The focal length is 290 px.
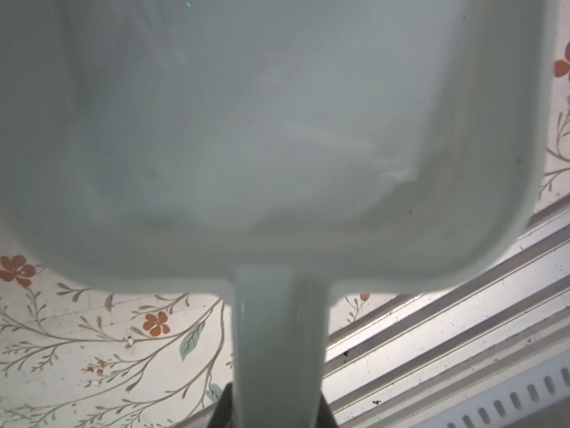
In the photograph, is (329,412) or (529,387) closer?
(329,412)

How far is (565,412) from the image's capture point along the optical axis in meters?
0.206

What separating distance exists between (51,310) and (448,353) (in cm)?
23.9

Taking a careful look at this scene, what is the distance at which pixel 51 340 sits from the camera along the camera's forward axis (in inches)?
6.45

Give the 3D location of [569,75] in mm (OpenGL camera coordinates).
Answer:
(128, 58, -143)

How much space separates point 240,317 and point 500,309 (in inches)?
7.13

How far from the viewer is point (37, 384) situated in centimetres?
17.2

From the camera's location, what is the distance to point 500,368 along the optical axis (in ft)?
0.626

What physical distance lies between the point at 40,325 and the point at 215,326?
0.101 m

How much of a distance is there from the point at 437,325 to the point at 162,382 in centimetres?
17.3

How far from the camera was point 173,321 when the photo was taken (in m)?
0.166

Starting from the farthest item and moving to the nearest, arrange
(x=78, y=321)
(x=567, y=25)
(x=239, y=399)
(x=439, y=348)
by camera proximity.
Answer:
(x=439, y=348), (x=78, y=321), (x=567, y=25), (x=239, y=399)

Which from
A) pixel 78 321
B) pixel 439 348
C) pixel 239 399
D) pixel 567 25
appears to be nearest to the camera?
pixel 239 399

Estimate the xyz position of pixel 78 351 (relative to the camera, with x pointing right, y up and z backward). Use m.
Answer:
(-0.124, -0.078, -0.167)

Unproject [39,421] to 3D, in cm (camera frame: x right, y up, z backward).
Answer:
(-16.3, -12.9, -18.1)

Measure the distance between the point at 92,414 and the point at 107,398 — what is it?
0.018 meters

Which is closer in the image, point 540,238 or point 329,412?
point 329,412

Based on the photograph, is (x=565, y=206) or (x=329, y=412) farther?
(x=565, y=206)

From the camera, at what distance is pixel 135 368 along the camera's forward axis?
0.569 feet

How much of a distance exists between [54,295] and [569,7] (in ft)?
0.909

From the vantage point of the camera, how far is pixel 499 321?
0.604ft

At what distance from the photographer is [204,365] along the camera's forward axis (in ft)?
0.577

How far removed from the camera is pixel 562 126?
0.149 meters
